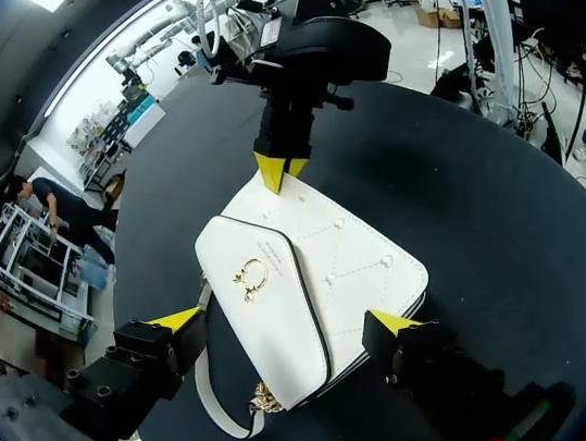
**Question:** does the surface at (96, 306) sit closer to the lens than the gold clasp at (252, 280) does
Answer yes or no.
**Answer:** No

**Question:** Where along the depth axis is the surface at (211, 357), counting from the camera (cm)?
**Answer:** 21.4 cm

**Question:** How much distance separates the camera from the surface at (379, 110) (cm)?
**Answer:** 29.7 cm

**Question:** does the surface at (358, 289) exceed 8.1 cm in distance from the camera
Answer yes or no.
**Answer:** Yes

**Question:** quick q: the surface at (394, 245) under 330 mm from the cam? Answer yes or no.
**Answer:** Yes

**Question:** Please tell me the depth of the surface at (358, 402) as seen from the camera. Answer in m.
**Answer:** 0.136 m

